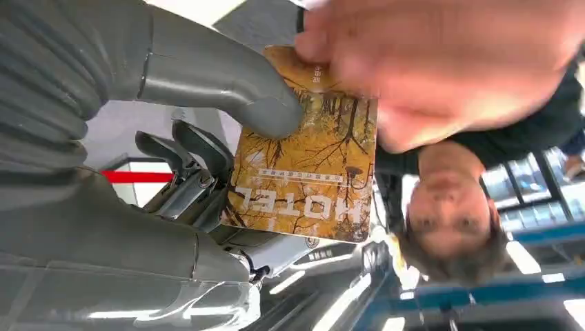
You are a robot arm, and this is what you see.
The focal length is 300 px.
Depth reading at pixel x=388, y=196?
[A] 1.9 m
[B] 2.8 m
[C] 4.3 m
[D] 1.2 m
[A] 1.9 m

